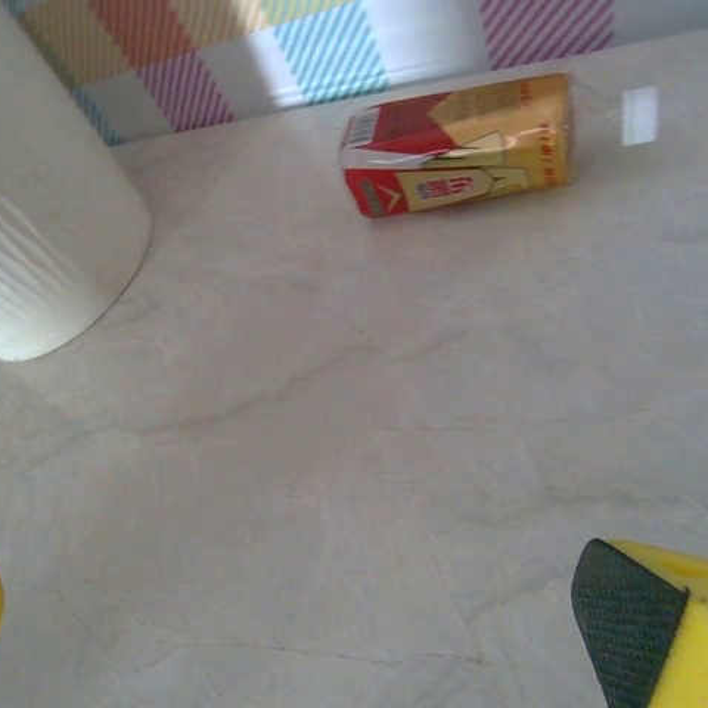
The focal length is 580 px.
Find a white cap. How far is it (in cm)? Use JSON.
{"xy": [640, 102], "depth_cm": 31.6}
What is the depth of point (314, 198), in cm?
47.5
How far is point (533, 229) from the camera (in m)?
0.359
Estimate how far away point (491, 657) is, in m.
0.247
